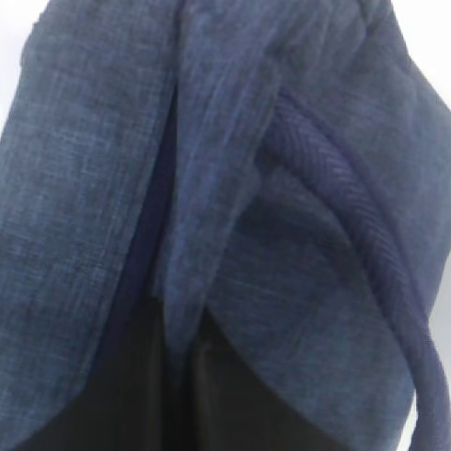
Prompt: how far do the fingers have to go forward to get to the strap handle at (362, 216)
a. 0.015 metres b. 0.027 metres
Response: a. 0.015 metres

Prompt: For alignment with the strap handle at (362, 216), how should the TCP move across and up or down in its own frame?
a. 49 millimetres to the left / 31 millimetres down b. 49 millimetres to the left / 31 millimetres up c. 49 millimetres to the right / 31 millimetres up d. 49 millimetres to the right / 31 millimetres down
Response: c. 49 millimetres to the right / 31 millimetres up

